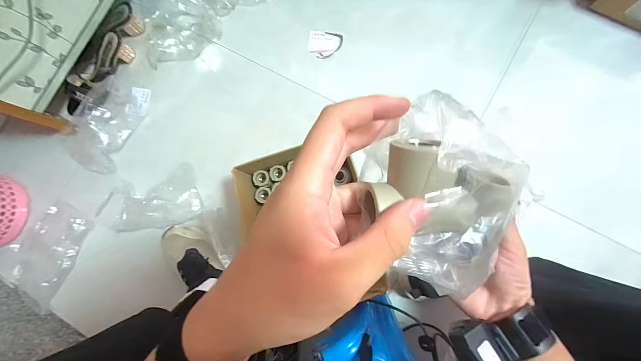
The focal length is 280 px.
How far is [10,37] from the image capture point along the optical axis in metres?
0.525

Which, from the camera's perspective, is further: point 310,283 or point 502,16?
point 502,16

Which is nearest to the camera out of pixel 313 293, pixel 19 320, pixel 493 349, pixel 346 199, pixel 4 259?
pixel 313 293

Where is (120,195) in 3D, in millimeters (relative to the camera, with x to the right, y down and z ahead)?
(-475, 35, 679)

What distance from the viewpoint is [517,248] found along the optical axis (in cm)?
26.5

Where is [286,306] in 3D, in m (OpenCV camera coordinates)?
(-0.015, 0.056, 0.127)

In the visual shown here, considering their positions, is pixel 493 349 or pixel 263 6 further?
pixel 263 6

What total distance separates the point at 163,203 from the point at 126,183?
0.317ft

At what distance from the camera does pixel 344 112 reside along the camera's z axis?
0.146 m

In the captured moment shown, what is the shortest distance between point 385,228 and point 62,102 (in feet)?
2.960

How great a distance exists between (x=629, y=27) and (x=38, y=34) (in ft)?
4.135

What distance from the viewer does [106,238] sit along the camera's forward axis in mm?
679

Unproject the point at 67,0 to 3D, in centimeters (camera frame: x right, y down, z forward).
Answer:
(-51.3, -36.4, 57.6)

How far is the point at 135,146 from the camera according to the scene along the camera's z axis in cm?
69.7

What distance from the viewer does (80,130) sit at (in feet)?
2.244

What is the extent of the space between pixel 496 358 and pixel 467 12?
0.742m

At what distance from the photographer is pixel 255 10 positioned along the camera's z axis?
2.333 feet

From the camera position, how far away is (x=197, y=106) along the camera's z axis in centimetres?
69.8

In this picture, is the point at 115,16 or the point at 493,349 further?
the point at 115,16

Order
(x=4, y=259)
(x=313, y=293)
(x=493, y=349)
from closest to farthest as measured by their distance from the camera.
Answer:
(x=313, y=293) < (x=493, y=349) < (x=4, y=259)

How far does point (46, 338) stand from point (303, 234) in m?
0.805

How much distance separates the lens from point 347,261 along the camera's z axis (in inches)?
5.27

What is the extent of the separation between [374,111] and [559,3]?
0.839 m
